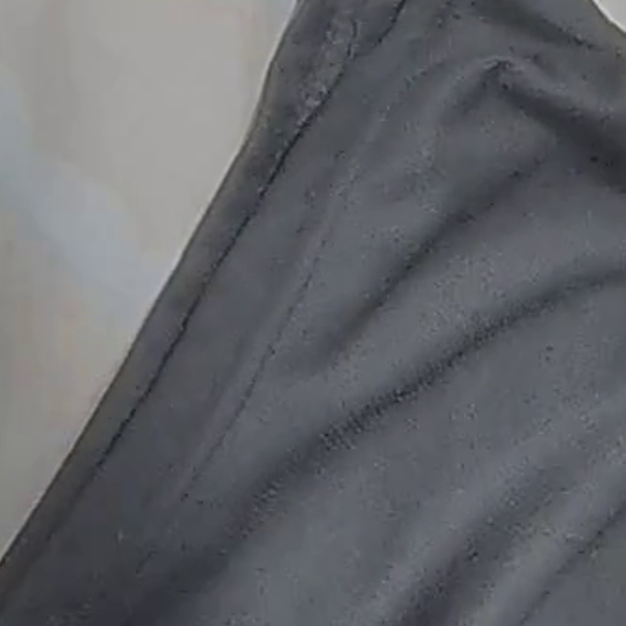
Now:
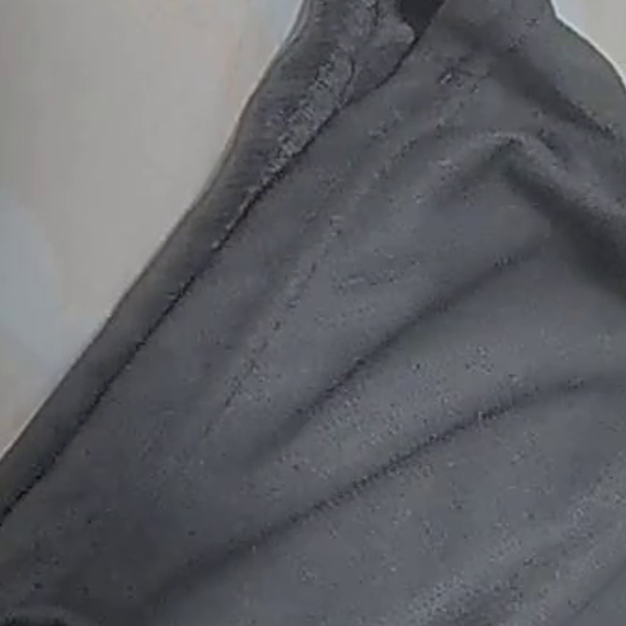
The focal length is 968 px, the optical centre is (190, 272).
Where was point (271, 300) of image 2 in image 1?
[316, 225]
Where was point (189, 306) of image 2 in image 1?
[247, 239]
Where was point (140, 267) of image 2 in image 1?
[202, 215]
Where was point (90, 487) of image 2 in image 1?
[188, 397]
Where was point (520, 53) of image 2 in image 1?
out of view
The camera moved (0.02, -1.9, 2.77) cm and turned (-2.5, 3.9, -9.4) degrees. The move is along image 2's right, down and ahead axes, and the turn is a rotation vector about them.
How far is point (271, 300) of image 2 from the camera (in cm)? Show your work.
Same point in image 1: (316, 225)
Lens distortion: small
Corrected for the turn = (316, 225) rotated by (2.5, -3.9, 9.4) degrees = (259, 199)
Shift in y = 199 - 300 = -101 px
Pixels from centre = 199 - 272 = -73 px
Depth = (focal length * move down - pixels from centre * move ahead) / shift = (968 * (-1.9) - (-73) * 2.77) / (-101) = (-1839.2 - (-202.21)) / (-101) = -1636.99 / (-101) = 16.2 cm
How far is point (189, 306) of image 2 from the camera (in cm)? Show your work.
Same point in image 1: (247, 239)
Lens distortion: small
Corrected for the turn = (247, 239) rotated by (2.5, -3.9, 9.4) degrees = (189, 201)
Shift in y = 201 - 306 = -105 px
Pixels from centre = 201 - 272 = -71 px
Depth = (focal length * move down - pixels from centre * move ahead) / shift = (968 * (-1.9) - (-71) * 2.77) / (-105) = (-1839.2 - (-196.67)) / (-105) = -1642.53 / (-105) = 15.6 cm
